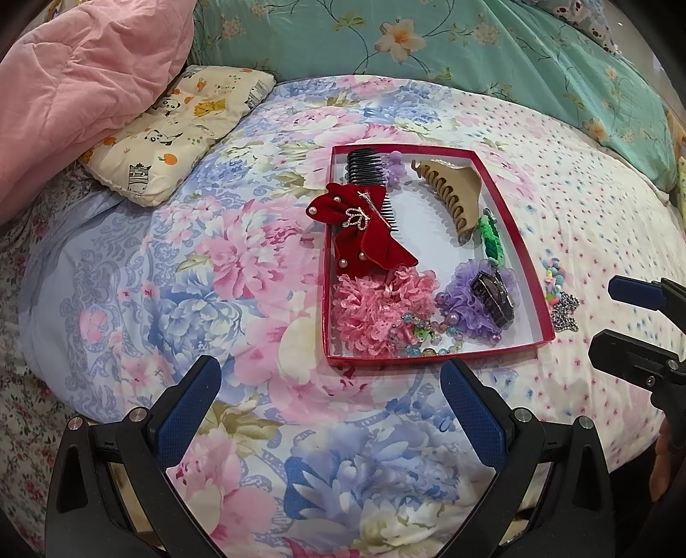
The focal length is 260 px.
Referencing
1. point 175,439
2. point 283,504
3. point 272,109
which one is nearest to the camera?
point 175,439

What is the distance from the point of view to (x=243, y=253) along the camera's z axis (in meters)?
0.279

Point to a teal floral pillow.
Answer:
(472, 47)

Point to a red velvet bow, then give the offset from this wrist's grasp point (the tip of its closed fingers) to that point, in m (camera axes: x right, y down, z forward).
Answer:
[365, 241], offset (0.028, -0.068, 0.078)

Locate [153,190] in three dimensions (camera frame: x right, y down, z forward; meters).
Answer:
(-0.274, -0.143, 0.326)

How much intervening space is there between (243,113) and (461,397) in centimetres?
61.2

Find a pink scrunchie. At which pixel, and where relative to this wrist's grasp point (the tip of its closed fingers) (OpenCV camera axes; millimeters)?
(377, 305), offset (38, -17, 77)

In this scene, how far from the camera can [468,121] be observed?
405mm

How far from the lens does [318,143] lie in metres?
0.390

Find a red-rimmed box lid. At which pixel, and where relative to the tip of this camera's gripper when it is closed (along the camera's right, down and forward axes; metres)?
(433, 355), offset (0.079, 0.021, 0.055)

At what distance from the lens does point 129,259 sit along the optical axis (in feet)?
0.947

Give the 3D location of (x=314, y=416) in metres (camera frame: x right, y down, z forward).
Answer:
(-0.013, 0.109, 0.196)

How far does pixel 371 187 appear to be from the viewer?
279 millimetres

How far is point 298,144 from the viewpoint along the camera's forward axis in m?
0.394

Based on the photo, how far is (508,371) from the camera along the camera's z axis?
0.190 meters

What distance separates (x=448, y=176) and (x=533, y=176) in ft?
0.773

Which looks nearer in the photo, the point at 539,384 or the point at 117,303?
the point at 539,384

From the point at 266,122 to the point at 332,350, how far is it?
47.4 centimetres

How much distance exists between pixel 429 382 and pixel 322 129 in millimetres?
424

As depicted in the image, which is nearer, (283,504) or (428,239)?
(283,504)

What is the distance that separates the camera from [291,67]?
0.469 m
